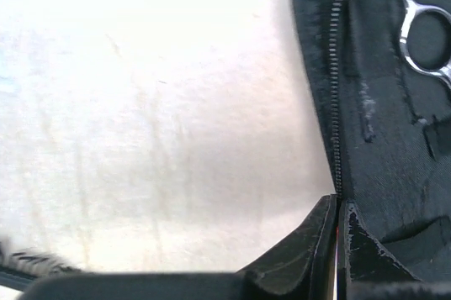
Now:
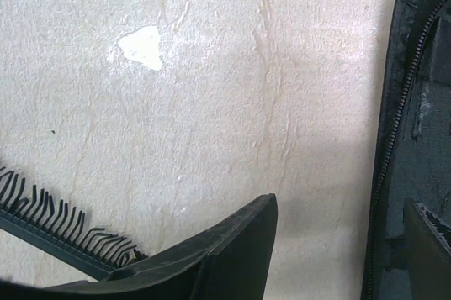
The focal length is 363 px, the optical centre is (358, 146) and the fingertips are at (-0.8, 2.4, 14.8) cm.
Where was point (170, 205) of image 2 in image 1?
[83, 223]
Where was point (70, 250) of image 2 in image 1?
out of view
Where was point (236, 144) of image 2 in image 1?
[128, 156]
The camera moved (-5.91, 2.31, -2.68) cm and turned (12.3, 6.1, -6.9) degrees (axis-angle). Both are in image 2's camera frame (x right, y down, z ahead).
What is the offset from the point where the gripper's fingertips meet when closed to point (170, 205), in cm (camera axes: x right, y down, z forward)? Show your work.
Match in image 1: (83, 223)
Lens distortion: small
Corrected for the turn = (83, 223) rotated by (-12.3, -6.1, 6.9) degrees = (-19, 279)
Parallax in x = -19 - 170 = -189 px
Pixels from centre = -19 - 358 = -377 px
Depth = (focal length * move right - pixels from centre * move ahead) / parallax = (363 * (-5.91) - (-377) * (-2.68)) / (-189) = (-2145.33 - 1010.36) / (-189) = -3155.69 / (-189) = 16.7 cm
Right of the camera = (x - centre x) * depth / focal length = (170 - 358) * 16.7 / 363 = -8.6 cm
Down from the camera = (y - centre y) * depth / focal length = (205 - 146) * 16.7 / 363 = 2.7 cm
From the fingertips = (right, down, depth) - fingertips = (-8.6, 2.7, 16.7) - (-0.8, 2.4, 14.8) = (-7.8, 0.3, 1.9) cm
Between the fingers? no
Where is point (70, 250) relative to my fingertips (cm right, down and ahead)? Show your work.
Match in image 1: out of view, so can't triangulate
Depth ~ 15.6 cm
Right of the camera ~ -12.6 cm
Down from the camera ~ 4.5 cm
From the fingertips = (right, down, depth) - fingertips = (-12.6, 4.5, 15.6) - (-0.8, 2.4, 14.8) = (-11.8, 2.1, 0.8) cm
Between the fingers? no
